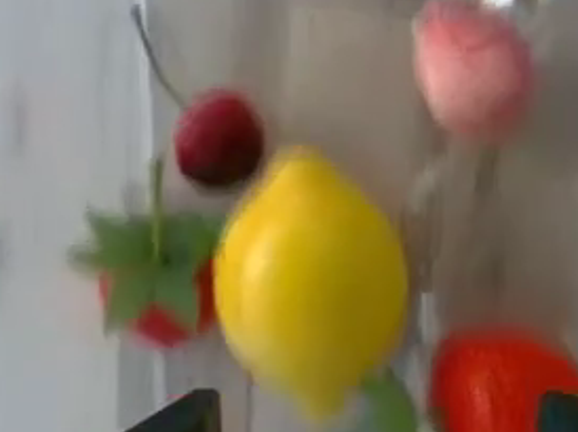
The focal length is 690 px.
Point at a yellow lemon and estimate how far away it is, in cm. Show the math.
Position in the image: (311, 260)
Opposite edges: (229, 222), (395, 345)
Size in pixels = sqrt((395 - 229)^2 + (345 - 222)^2) = 207 px
Physical size ≈ 4.7 cm
Distance = focal length * physical size / size in pixels = 690 * 4.7 / 207 = 15.7 cm
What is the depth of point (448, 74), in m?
0.144
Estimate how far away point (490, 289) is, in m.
0.172
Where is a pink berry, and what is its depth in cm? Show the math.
Position in the image: (475, 57)
Opposite edges: (456, 136), (484, 10)
Size in pixels = sqrt((484 - 456)^2 + (136 - 10)^2) = 129 px
Physical size ≈ 2.9 cm
Distance = focal length * physical size / size in pixels = 690 * 2.9 / 129 = 15.5 cm
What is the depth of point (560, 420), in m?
0.099
